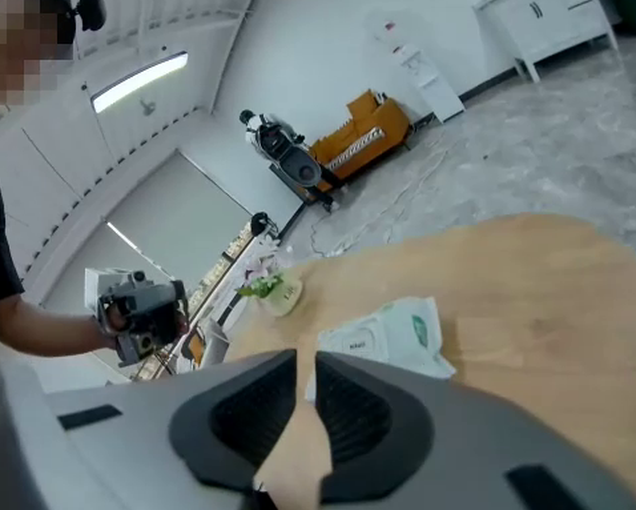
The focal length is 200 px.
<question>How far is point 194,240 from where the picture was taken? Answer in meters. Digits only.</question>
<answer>2.93</answer>
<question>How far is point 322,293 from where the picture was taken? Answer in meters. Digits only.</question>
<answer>0.49</answer>
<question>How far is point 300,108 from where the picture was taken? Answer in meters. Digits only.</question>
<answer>2.57</answer>
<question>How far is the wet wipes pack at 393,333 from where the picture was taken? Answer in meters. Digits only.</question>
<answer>0.21</answer>
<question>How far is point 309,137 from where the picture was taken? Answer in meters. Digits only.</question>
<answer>2.93</answer>
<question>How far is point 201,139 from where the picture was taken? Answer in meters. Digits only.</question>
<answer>3.00</answer>
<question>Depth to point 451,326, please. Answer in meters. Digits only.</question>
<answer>0.22</answer>
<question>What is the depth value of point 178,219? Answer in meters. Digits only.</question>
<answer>2.81</answer>
